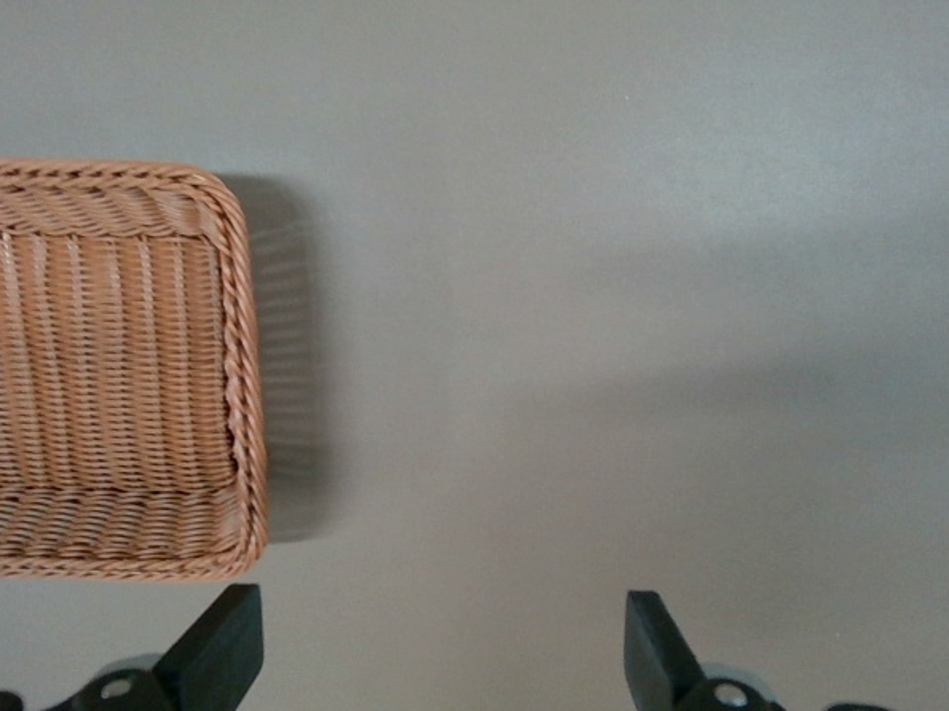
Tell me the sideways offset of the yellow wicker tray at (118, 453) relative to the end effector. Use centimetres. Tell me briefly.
Roughly 24.0 cm left.
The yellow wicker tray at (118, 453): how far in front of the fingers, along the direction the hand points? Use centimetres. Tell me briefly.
Approx. 25.6 cm.
